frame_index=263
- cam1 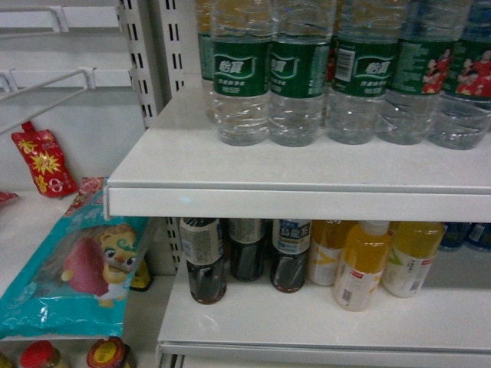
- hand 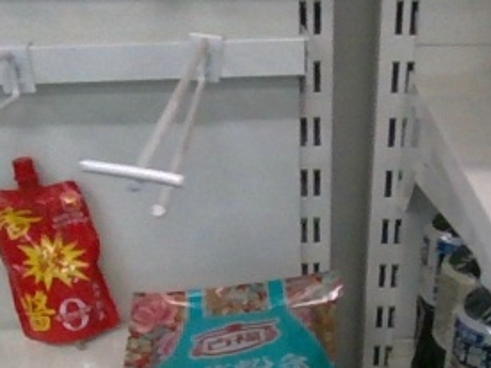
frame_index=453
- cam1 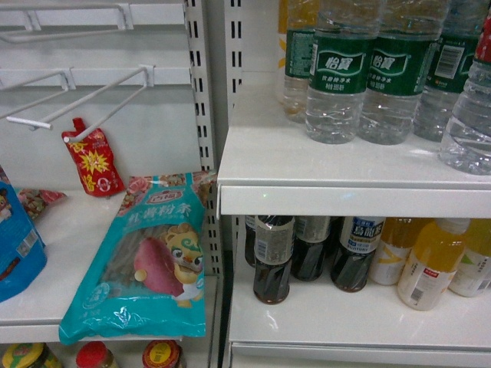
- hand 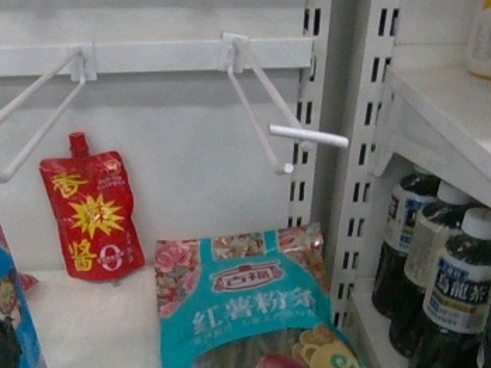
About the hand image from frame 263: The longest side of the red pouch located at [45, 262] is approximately 17.6 cm.
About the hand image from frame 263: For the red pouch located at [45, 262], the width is 8.9 cm.
